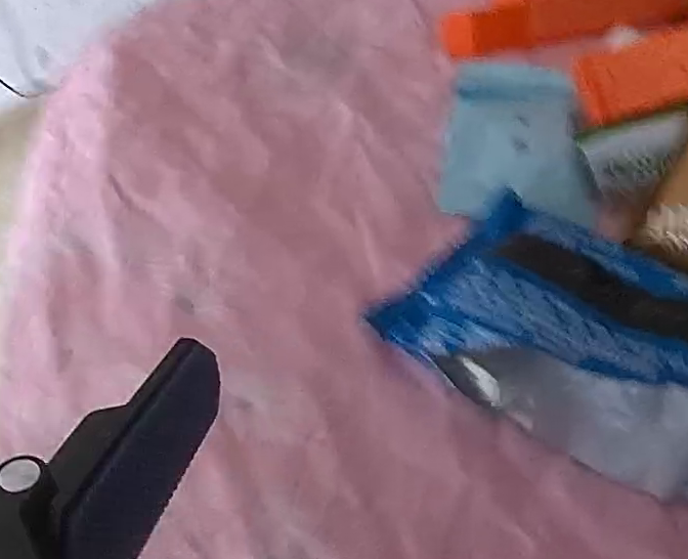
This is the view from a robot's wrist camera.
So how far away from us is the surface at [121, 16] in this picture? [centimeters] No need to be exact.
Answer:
147
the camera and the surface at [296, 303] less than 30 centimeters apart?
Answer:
yes
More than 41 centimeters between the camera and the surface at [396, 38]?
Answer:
no
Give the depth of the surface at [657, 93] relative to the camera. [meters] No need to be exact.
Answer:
0.17
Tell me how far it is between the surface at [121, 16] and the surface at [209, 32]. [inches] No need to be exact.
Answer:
55
